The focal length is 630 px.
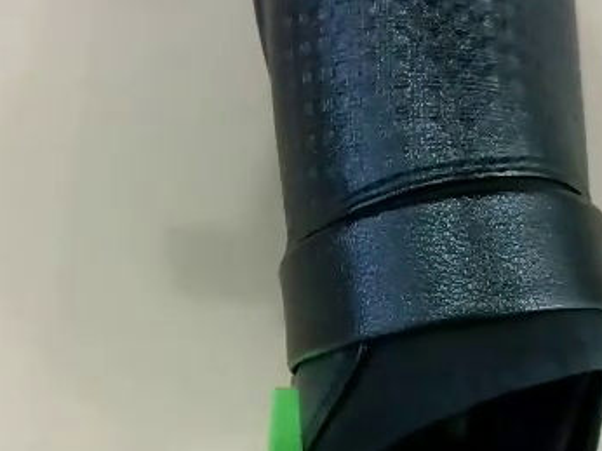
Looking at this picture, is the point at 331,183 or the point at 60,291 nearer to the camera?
the point at 331,183

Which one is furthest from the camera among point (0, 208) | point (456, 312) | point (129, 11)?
point (0, 208)

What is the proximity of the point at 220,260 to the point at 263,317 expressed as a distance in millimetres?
28

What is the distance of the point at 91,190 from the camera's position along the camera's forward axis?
0.213m

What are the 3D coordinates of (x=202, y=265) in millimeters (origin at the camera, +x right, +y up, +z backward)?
(-35, -14, -224)

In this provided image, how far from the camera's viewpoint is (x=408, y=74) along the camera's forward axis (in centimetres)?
11.0

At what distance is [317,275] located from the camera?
11.5 centimetres

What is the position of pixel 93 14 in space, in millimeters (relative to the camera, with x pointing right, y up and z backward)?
(-67, 68, -190)

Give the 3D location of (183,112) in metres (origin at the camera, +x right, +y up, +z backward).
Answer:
(-0.038, 0.037, -0.202)

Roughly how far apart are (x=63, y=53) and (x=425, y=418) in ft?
0.534

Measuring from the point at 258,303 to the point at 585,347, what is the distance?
0.478 ft

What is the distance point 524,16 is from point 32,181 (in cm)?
17.3

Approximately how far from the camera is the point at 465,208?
103 mm

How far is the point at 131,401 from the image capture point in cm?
25.0

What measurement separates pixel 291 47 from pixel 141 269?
12.7 cm

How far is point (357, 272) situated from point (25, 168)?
15.1 cm

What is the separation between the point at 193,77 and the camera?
198 mm

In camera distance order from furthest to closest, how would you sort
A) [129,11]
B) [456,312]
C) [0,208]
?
[0,208] → [129,11] → [456,312]

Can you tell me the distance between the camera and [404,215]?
0.347 feet

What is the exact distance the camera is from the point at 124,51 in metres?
0.194

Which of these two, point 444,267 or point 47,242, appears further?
point 47,242

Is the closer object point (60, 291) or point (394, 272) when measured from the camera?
point (394, 272)

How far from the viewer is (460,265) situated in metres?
0.101
